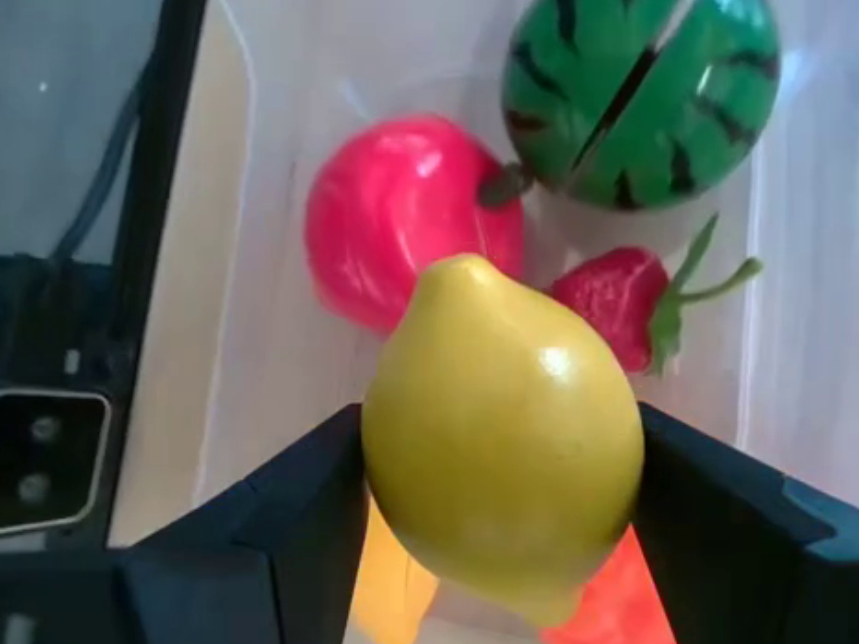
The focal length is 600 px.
What left/right and up/down correction puts the green bumpy toy fruit at pixel x=642, y=69 dead ahead of the jaws? I need it in inches.
Right 1.3 in, up 2.5 in

Estimate how much forward motion is left before the fingertips draw level with the green bumpy toy fruit at pixel x=642, y=69. I need it in inches.
1.8 in

Where is the strawberry at pixel x=616, y=288 relative to my fingertips, in my own frame? I need it in inches.
Right 1.3 in, up 0.5 in, forward 1.9 in

